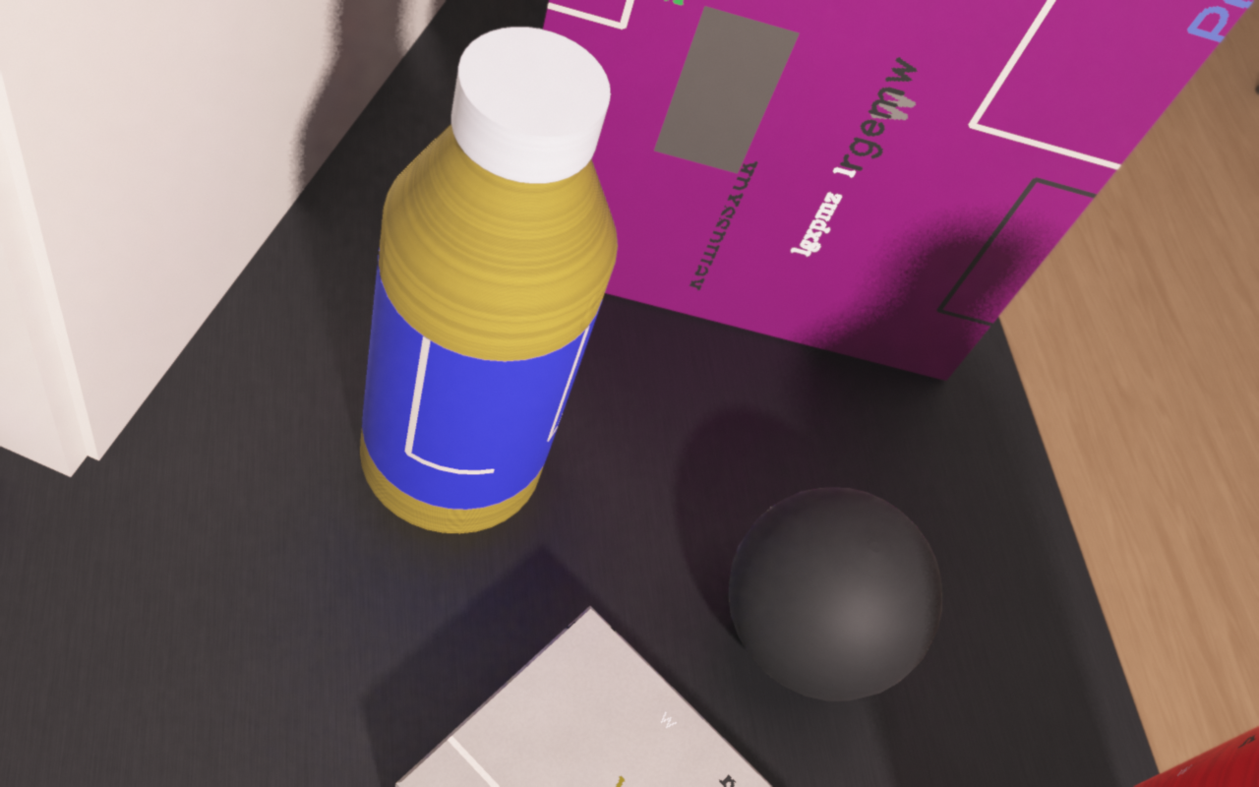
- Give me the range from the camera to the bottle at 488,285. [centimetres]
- About 25.8 cm
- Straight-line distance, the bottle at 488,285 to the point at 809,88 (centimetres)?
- About 11.7 cm
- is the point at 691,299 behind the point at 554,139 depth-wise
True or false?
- True
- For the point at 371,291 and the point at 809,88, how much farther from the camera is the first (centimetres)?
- About 6.0 cm
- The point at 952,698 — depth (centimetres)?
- About 35.4 cm
